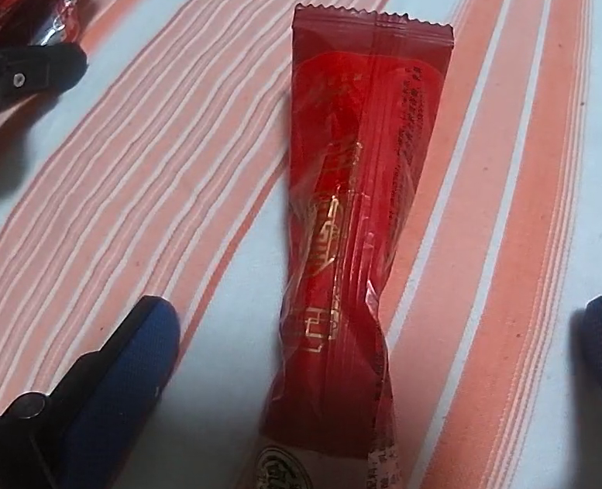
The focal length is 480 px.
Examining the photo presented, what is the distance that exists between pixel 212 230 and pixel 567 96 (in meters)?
0.118

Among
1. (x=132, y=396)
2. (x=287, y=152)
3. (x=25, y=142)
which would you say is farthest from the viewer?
(x=25, y=142)

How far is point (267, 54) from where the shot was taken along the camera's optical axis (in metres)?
0.161

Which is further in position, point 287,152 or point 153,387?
point 287,152

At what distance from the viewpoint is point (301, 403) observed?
3.47 inches

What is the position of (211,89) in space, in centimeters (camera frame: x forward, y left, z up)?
(15.6, 3.2, 5.2)

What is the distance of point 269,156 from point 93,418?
3.49 inches

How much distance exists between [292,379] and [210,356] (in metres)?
0.031

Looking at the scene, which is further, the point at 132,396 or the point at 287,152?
the point at 287,152

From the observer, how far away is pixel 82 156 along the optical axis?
0.151 m

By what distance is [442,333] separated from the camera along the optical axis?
10.7 cm

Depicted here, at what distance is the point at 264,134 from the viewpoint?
5.62 inches

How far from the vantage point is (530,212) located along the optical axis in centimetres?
11.6

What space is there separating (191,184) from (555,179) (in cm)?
10.5

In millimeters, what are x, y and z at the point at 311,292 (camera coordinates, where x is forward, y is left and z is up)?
(96, -2, -10)

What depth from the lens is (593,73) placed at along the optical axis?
13.5 cm

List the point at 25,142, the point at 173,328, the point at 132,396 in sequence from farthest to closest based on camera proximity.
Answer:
1. the point at 25,142
2. the point at 173,328
3. the point at 132,396

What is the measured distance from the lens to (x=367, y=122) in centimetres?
10.4

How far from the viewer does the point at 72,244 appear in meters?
0.135

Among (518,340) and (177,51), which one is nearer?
(518,340)

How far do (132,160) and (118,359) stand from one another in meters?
0.078

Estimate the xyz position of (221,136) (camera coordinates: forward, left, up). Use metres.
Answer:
(0.145, 0.025, 0.033)

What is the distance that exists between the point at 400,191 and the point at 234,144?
60 millimetres
